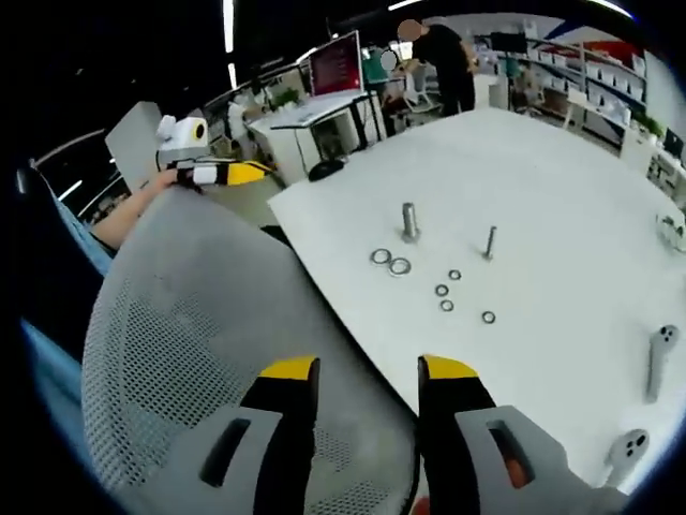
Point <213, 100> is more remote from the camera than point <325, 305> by 311.1 centimeters.
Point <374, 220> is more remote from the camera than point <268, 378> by 35.0 centimeters.
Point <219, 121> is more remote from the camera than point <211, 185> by 357.1 centimeters.
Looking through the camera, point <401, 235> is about 38.5 centimeters away.
